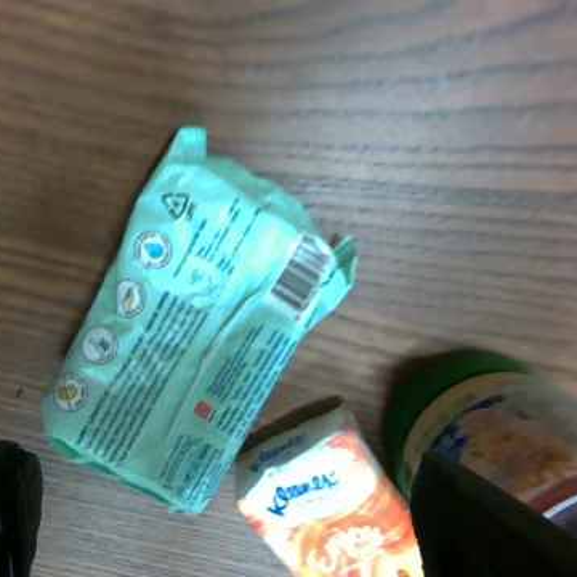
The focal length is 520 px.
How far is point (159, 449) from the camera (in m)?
0.180
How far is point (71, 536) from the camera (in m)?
0.224
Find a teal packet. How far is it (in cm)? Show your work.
Pixel: (228, 278)
Edges: (94, 467), (278, 187)
Size in pixels = sqrt((278 - 94)^2 + (467 - 187)^2) = 335 px
Real size ≈ 11.5 cm
Distance from the camera = focal length * real size / size in pixels = 520 * 11.5 / 335 = 17.9 cm
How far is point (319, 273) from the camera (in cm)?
17.4
